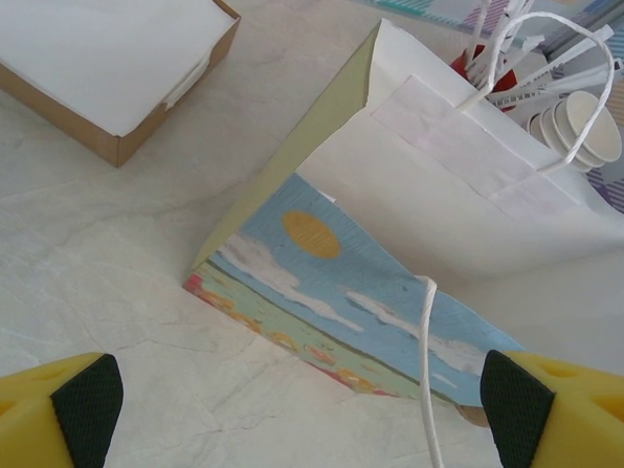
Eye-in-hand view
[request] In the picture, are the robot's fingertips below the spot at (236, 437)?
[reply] no
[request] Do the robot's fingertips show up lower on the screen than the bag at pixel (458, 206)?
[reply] yes
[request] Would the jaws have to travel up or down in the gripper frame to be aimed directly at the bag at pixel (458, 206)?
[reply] down
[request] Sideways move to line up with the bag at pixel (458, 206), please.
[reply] right by 117 mm
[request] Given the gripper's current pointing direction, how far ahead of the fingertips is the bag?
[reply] 204 mm
